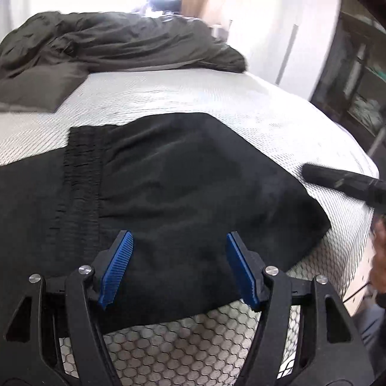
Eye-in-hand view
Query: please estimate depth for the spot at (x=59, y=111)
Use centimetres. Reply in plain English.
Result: The spot at (x=59, y=111) is at a depth of 37.2 centimetres.
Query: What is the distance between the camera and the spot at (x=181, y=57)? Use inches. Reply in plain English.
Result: In camera coordinates, the spot at (x=181, y=57) has a depth of 32.8 inches.
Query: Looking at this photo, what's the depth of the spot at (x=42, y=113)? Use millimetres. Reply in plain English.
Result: The spot at (x=42, y=113) has a depth from the camera of 352 millimetres.
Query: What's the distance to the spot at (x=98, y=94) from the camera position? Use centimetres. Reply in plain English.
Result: The estimated depth of the spot at (x=98, y=94) from the camera is 47.5 centimetres.
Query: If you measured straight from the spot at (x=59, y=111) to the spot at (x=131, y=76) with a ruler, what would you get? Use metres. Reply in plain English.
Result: The spot at (x=131, y=76) lies at a distance from the spot at (x=59, y=111) of about 0.398 metres.
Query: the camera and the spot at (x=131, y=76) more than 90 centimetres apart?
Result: No.
